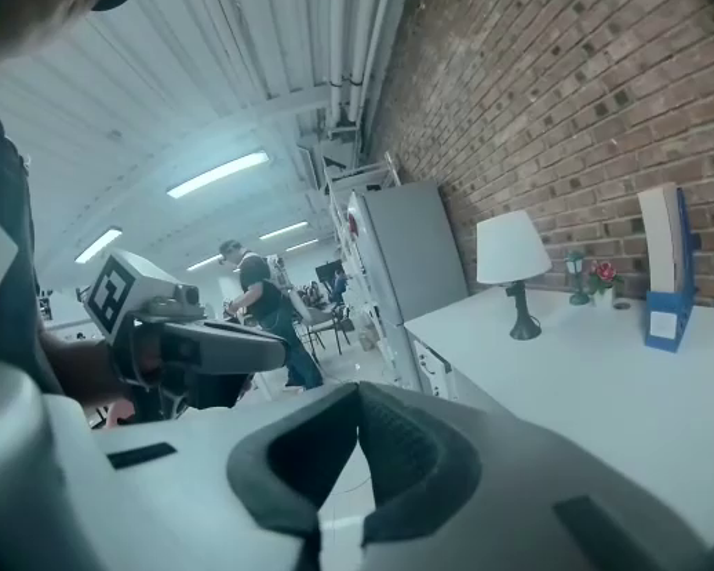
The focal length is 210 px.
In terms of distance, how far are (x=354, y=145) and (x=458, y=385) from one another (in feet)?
8.56

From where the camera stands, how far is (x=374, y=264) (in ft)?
4.29

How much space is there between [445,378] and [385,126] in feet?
6.78

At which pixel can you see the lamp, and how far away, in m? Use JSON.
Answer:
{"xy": [514, 259], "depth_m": 0.438}

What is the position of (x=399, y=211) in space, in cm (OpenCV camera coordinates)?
(25.1, -44.2, 119.2)

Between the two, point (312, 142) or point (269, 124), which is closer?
point (269, 124)

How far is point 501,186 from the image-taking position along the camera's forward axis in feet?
2.62

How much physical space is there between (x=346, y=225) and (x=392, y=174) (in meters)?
0.64

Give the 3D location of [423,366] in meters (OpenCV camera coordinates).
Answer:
(0.308, 0.374, 0.902)

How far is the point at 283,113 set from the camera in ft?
5.05

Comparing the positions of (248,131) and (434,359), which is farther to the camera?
(248,131)

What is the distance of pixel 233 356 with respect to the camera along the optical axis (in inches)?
5.56

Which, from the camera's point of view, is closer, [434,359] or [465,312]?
[434,359]

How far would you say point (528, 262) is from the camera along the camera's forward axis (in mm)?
420

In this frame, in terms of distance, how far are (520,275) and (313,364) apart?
1.99m

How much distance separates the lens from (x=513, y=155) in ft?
2.16

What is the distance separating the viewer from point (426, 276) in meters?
1.23

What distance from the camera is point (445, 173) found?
3.795ft
